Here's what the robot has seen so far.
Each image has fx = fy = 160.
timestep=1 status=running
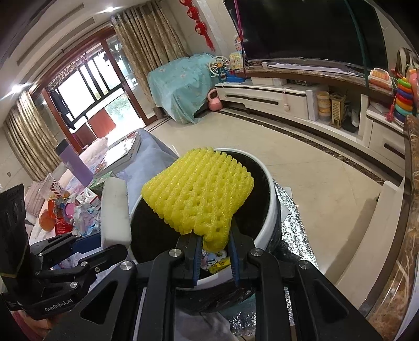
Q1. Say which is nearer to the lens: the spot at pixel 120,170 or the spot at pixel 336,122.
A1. The spot at pixel 120,170

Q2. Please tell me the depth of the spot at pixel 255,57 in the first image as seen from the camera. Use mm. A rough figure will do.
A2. Roughly 1048 mm

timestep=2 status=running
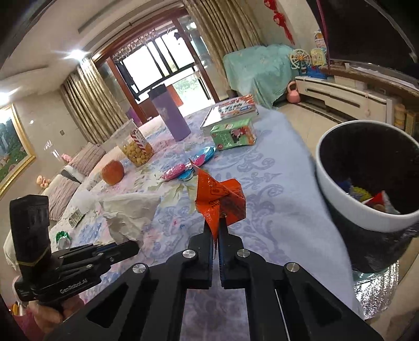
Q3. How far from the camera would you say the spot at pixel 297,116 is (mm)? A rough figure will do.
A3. Roughly 1289 mm

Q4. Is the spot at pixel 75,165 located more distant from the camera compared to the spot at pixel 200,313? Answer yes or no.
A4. Yes

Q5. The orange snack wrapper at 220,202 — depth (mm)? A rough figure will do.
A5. Roughly 133 mm

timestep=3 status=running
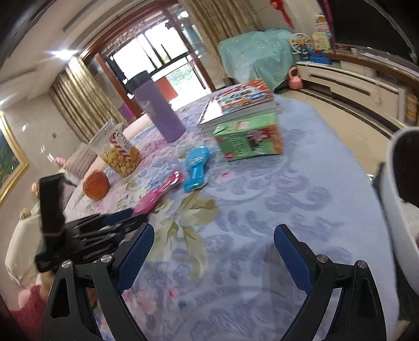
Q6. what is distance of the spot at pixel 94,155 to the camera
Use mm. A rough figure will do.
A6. Roughly 1860 mm

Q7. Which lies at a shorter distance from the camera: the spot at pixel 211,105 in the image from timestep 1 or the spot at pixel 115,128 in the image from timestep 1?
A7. The spot at pixel 211,105 in the image from timestep 1

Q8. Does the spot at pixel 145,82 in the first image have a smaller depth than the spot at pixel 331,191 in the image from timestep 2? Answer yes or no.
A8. No

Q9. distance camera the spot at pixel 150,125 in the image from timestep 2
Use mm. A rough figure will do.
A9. Roughly 1802 mm

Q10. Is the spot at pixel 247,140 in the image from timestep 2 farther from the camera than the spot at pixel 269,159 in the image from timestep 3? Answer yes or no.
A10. Yes

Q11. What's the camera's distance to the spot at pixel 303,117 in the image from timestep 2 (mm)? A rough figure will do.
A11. Roughly 1236 mm

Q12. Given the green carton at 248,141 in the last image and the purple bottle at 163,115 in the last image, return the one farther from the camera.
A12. The purple bottle

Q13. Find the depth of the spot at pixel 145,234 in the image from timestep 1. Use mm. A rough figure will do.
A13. Roughly 183 mm

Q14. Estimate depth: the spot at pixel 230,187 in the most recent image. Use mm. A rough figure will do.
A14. Roughly 188 mm

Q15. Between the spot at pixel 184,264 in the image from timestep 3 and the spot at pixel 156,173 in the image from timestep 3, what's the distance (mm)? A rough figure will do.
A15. Roughly 214 mm

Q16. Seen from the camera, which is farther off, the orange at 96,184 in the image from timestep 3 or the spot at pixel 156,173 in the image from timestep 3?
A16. The orange at 96,184 in the image from timestep 3

